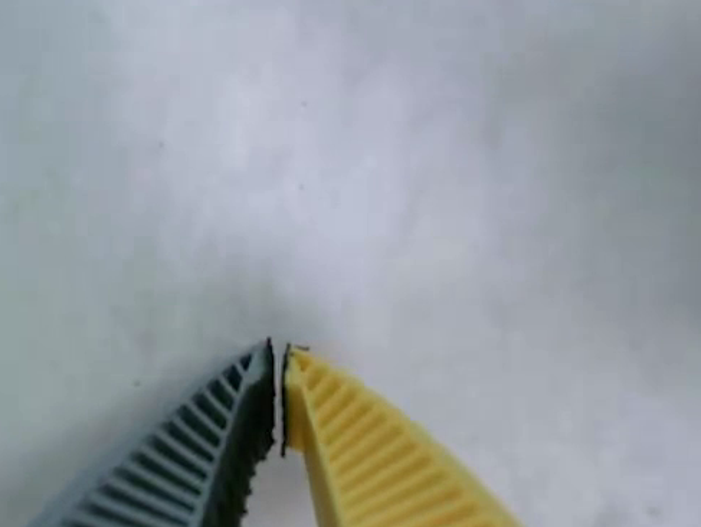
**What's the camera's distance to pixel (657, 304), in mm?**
130 mm

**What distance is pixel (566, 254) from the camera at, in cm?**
13.1 cm

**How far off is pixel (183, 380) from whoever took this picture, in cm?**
13.0 cm

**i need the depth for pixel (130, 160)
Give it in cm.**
13.4 cm

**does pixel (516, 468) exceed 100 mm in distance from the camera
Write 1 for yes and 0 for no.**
1

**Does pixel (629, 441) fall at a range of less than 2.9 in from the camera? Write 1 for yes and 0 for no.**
0

